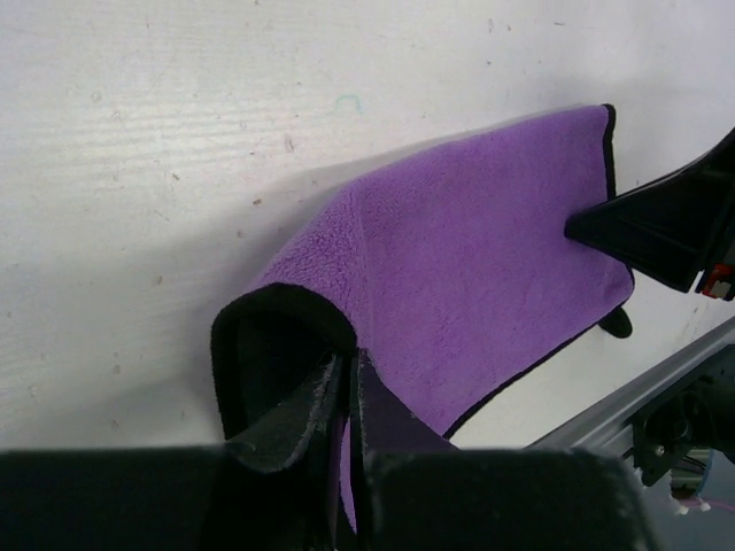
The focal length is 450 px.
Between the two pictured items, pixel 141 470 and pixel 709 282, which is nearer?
pixel 141 470

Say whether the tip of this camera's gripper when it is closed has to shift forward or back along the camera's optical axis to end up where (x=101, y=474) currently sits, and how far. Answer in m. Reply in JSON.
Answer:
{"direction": "back", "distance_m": 0.116}

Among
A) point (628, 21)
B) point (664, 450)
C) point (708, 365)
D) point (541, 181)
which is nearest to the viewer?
point (541, 181)

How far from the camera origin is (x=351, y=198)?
195mm

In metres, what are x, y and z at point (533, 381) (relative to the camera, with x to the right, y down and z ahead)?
(0.107, 0.069, 0.302)

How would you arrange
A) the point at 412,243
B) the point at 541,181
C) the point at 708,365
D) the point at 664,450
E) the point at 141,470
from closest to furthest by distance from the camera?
the point at 141,470
the point at 412,243
the point at 541,181
the point at 664,450
the point at 708,365

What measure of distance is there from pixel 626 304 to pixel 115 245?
14.08 inches

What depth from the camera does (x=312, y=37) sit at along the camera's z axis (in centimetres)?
19.5

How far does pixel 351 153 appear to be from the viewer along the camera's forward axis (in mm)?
211

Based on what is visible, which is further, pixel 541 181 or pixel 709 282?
pixel 541 181

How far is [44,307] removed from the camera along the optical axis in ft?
0.500

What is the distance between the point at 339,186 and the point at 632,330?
10.80 inches

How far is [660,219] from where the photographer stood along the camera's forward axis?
248mm

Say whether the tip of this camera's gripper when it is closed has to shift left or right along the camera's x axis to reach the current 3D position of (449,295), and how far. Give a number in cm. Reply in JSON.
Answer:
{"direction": "right", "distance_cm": 4.8}

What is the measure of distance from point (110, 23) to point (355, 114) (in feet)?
0.330

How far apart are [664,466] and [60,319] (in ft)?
1.536

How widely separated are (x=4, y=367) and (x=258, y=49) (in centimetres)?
15.0

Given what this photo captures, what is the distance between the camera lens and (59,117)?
0.149 m

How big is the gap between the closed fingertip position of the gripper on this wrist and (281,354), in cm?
3.9

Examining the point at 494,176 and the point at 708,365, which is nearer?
the point at 494,176

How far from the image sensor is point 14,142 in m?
0.144

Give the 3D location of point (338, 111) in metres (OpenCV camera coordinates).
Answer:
(-0.017, -0.077, 0.205)

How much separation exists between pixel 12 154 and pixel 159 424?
108 mm

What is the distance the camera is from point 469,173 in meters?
0.239

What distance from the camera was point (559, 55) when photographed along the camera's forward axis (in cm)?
28.4

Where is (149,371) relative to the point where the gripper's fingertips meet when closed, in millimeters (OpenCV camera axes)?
(-79, 11, 24)

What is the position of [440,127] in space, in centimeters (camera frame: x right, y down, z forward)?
(3.5, -8.1, 23.8)
